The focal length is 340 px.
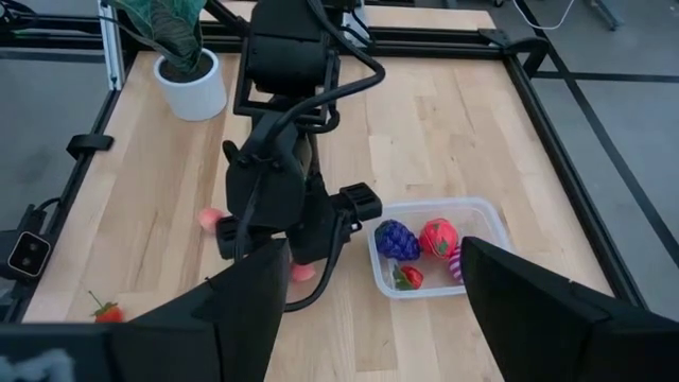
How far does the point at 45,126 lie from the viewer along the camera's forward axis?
1560 millimetres

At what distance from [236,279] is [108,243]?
0.457 meters

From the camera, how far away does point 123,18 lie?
56.8 centimetres

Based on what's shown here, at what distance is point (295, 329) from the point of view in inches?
15.73

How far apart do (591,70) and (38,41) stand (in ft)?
9.007

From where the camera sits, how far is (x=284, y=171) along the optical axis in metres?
0.247

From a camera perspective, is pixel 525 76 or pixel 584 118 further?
pixel 584 118

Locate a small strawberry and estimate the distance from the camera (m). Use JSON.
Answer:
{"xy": [407, 277], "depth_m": 0.416}

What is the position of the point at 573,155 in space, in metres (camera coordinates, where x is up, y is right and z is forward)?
(0.195, 1.231, 1.799)

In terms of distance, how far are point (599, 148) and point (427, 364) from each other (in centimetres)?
200.2

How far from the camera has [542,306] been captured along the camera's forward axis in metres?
0.068

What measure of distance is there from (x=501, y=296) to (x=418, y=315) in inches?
14.28

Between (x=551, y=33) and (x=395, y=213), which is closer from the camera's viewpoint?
(x=395, y=213)

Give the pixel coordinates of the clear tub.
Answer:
(482, 216)

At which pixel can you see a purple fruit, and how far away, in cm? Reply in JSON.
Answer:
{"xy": [399, 239], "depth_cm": 42.3}

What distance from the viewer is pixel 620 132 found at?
1921mm

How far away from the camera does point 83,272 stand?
0.415 metres

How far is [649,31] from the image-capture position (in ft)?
8.272

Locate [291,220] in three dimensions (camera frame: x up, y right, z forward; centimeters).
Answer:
(-2.2, -3.8, 26.7)

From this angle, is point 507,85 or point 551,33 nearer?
point 507,85
